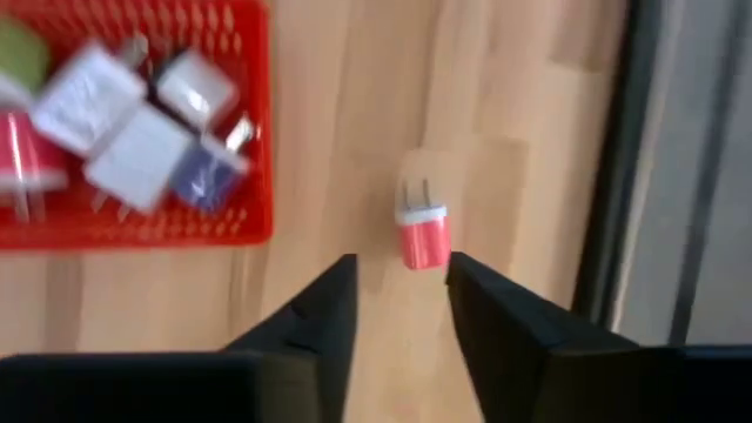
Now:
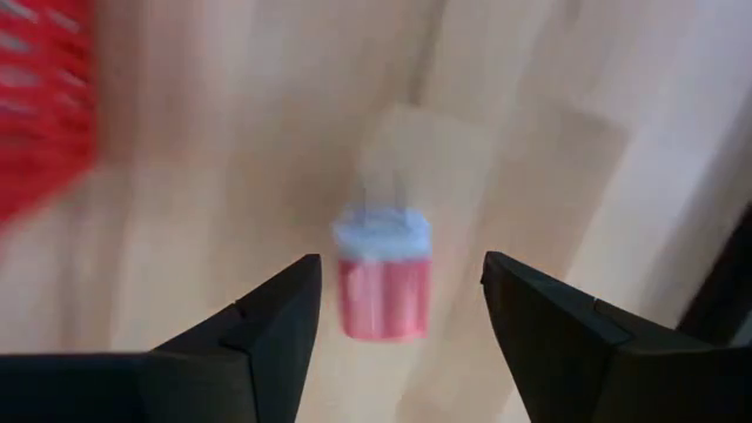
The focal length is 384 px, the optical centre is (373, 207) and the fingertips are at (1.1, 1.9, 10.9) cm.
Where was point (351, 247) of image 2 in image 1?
[405, 220]
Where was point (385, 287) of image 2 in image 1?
[427, 237]
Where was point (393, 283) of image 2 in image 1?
[431, 234]
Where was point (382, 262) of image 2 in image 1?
[423, 223]
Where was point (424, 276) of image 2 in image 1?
[446, 227]
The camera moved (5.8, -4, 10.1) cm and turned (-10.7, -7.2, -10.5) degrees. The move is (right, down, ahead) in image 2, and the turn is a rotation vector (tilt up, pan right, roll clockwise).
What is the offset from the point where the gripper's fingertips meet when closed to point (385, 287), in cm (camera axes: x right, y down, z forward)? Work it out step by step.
Same point in image 1: (427, 237)
Lens distortion: small
Without the rotation = (427, 237) rotated by (10.7, 7.2, 10.5) degrees = (477, 179)
Shift in y = 179 - 287 = -108 px
Pixels from centre = 179 - 207 = -28 px
Depth = (focal length * move down - pixels from centre * move ahead) / shift = (384 * (-4) - (-28) * 10.1) / (-108) = (-1536 - (-282.8)) / (-108) = -1253.2 / (-108) = 11.6 cm
Right of the camera = (x - centre x) * depth / focal length = (385 - 373) * 11.6 / 384 = 0.4 cm
Down from the camera = (y - centre y) * depth / focal length = (287 - 207) * 11.6 / 384 = 2.4 cm
From the fingertips = (right, down, depth) - fingertips = (0.4, 2.4, 11.6) - (1.1, 1.9, 10.9) = (-0.7, 0.5, 0.7) cm
Between the fingers? maybe
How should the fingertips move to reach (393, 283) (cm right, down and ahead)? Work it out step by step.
Same point in image 1: (431, 234)
Lens distortion: small
Without the rotation = (431, 234) rotated by (10.7, 7.2, 10.5) degrees = (482, 177)
Shift in y = 177 - 283 = -106 px
Pixels from centre = 177 - 207 = -30 px
Depth = (focal length * move down - pixels from centre * move ahead) / shift = (384 * (-4) - (-30) * 10.1) / (-106) = (-1536 - (-303)) / (-106) = -1233 / (-106) = 11.6 cm
Right of the camera = (x - centre x) * depth / focal length = (393 - 373) * 11.6 / 384 = 0.6 cm
Down from the camera = (y - centre y) * depth / focal length = (283 - 207) * 11.6 / 384 = 2.3 cm
From the fingertips = (right, down, depth) - fingertips = (0.6, 2.3, 11.6) - (1.1, 1.9, 10.9) = (-0.5, 0.4, 0.7) cm
Between the fingers? maybe
